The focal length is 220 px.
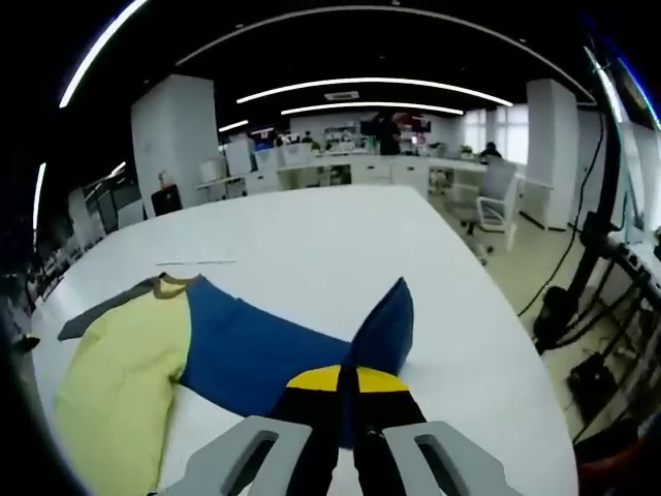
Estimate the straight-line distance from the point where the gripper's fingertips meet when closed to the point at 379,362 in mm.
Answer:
16

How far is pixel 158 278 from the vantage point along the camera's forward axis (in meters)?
0.352

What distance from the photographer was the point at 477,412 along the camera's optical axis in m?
0.137

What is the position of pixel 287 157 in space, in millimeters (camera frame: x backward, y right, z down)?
(-2102, -592, -1174)

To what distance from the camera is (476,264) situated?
339 mm

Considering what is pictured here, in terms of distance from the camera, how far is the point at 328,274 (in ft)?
1.135

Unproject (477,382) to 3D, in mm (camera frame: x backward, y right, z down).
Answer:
(-163, 133, 114)

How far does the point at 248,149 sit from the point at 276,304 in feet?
7.831

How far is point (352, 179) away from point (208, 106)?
268.4cm

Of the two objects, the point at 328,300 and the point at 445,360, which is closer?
the point at 445,360

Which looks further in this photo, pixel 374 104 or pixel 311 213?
pixel 374 104

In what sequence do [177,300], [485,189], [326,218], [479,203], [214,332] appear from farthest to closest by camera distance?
[485,189] → [479,203] → [326,218] → [177,300] → [214,332]

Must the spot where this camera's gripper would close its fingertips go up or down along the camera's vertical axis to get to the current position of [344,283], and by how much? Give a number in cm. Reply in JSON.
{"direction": "up", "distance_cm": 3.0}

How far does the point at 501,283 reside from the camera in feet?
4.993

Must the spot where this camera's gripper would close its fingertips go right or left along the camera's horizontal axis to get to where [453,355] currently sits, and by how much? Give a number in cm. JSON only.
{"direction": "right", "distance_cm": 10.6}

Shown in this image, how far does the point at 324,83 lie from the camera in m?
3.505

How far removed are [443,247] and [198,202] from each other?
3068mm

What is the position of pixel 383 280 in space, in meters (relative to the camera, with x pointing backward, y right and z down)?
(-0.321, 0.061, 0.021)

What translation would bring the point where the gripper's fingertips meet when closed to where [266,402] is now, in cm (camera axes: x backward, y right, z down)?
(-3.7, -8.1, 6.9)

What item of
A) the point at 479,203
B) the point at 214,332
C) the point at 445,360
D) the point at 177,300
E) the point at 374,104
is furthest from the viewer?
the point at 374,104

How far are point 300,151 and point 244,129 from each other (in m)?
4.575

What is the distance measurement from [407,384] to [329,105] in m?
6.940

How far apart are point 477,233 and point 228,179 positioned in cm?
305.4

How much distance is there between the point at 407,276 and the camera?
1.071 ft

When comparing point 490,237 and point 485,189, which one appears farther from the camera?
point 490,237

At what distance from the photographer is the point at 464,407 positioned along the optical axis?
14.6 centimetres

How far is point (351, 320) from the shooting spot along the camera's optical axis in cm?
25.8
